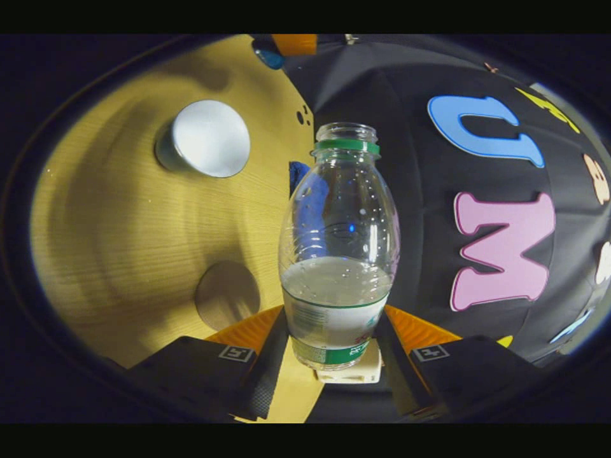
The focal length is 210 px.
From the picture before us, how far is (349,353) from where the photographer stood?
0.356 feet

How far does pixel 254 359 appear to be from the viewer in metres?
0.07

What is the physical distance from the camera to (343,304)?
93 millimetres

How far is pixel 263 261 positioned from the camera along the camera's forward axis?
0.830 feet

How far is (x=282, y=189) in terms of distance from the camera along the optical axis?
1.012ft

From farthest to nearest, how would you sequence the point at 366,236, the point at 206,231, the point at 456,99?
1. the point at 456,99
2. the point at 206,231
3. the point at 366,236

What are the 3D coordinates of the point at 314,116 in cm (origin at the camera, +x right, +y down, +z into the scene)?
(1.4, -37.8, 51.6)

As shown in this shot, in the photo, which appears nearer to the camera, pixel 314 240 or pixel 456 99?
pixel 314 240

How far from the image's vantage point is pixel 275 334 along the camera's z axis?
10.0cm

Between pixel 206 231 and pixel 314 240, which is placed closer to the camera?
pixel 314 240

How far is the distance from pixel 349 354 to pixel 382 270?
0.246 ft

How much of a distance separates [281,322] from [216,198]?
140 mm

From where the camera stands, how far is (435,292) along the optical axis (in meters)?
0.43

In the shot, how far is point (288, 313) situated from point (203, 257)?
0.10m

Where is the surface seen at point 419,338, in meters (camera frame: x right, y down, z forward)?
(0.058, 0.067, 0.080)

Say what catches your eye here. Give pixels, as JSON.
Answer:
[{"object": "teacup", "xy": [207, 137]}, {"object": "coaster", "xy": [227, 294]}]

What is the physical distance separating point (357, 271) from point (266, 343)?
0.211ft

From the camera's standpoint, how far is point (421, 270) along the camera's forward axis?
0.45 m
